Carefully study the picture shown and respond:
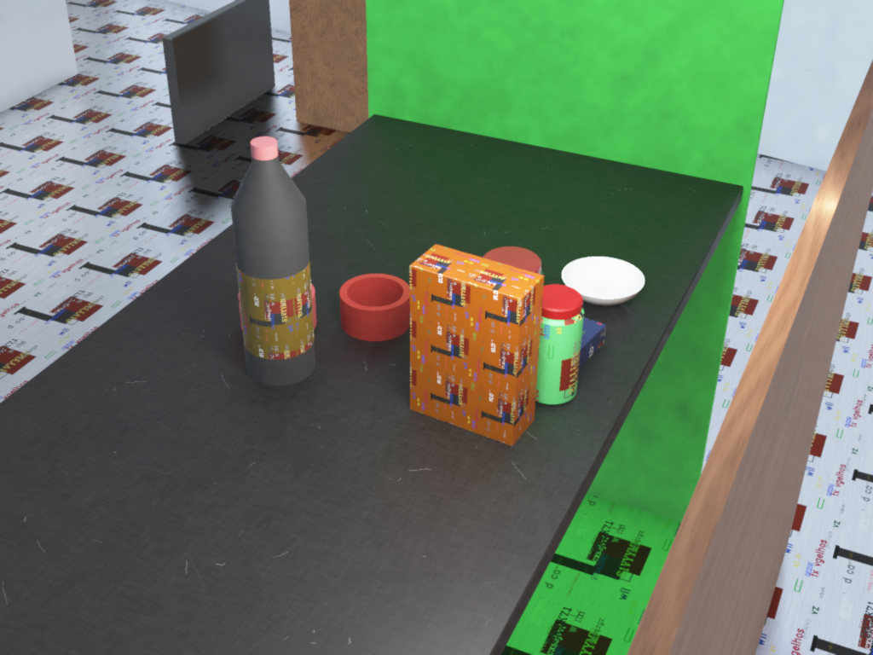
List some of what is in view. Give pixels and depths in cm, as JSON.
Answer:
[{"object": "box", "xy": [474, 342], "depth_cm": 130.9}, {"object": "bottle", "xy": [273, 270], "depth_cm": 136.2}]

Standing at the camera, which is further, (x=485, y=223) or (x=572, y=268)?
(x=485, y=223)

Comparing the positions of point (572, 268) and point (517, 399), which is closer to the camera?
point (517, 399)

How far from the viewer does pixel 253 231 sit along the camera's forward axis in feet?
4.38

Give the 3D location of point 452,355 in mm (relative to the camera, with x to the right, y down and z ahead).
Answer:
(18, 32, 1335)

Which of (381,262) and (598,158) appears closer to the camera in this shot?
(381,262)

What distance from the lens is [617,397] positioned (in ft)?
4.72

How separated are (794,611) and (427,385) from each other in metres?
1.13

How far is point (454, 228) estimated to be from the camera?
5.910 feet

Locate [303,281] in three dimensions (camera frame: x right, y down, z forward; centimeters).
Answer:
(-16.0, -5.5, 139.6)

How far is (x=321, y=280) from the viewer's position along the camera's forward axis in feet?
5.47

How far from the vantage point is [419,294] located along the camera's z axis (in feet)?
4.32

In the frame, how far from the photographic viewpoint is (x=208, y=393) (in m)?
1.44

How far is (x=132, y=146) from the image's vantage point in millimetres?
3850

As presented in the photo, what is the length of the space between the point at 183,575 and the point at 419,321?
385mm

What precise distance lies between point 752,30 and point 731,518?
1.22 meters

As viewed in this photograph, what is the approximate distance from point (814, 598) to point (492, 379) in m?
1.17

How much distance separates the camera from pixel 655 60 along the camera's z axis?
6.210 feet
